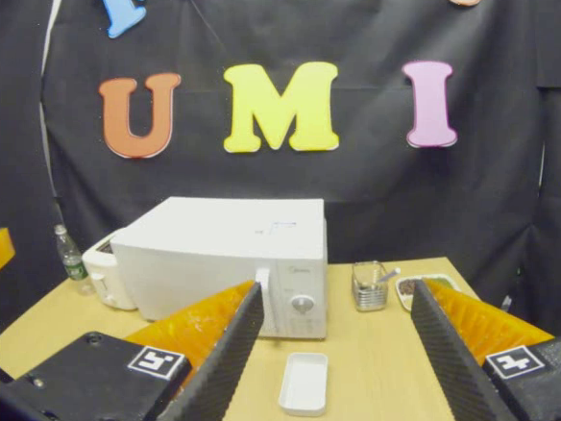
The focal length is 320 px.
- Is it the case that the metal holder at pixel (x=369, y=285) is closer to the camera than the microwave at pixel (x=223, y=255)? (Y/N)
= N
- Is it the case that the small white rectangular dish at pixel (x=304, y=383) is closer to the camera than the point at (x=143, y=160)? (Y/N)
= Y
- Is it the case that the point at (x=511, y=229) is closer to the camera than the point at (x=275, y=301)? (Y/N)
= N
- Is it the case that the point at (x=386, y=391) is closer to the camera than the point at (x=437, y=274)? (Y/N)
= Y
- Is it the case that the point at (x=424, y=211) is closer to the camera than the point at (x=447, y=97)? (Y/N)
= N
